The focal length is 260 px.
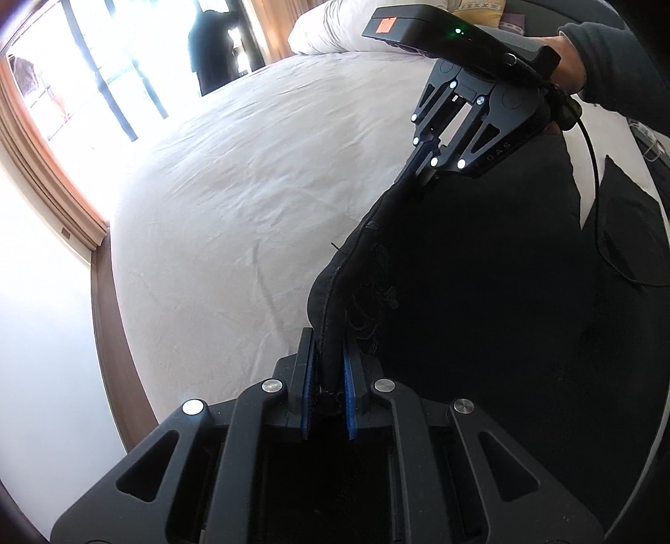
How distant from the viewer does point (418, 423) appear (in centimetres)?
6.0

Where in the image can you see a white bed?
[251, 188]

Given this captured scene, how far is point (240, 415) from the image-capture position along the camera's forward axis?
6.3cm

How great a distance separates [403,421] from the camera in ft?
0.202

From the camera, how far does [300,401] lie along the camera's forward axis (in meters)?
0.075

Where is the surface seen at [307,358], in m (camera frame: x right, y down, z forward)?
(-0.010, 0.034, 0.099)

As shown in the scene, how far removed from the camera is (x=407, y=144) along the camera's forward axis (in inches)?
13.07

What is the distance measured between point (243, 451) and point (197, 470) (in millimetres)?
17

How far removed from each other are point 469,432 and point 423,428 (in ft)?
0.046

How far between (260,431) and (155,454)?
32mm

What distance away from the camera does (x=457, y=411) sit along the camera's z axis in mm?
64

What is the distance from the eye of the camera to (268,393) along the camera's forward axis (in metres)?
0.074

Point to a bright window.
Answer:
(104, 63)

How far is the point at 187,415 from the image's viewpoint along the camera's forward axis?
6.0 cm

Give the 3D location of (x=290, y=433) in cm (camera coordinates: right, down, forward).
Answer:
(-1.2, 4.7, 6.5)

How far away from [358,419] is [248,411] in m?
0.032

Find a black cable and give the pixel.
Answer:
(595, 168)
